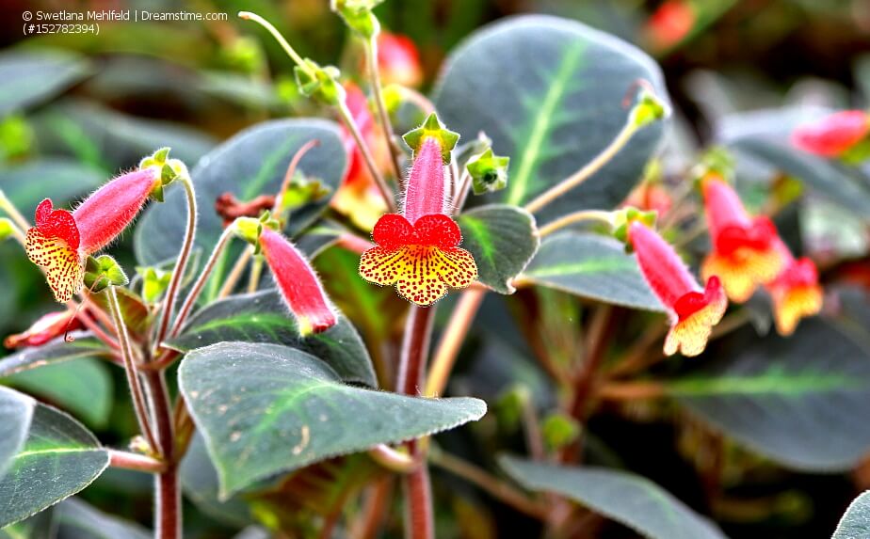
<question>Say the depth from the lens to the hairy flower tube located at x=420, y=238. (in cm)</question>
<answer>roughly 24.9 cm</answer>
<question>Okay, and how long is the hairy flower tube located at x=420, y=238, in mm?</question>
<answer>roughly 29 mm</answer>
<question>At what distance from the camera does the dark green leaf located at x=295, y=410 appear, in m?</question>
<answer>roughly 0.217 m</answer>
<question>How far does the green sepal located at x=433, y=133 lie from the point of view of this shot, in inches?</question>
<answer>roughly 10.3 in</answer>
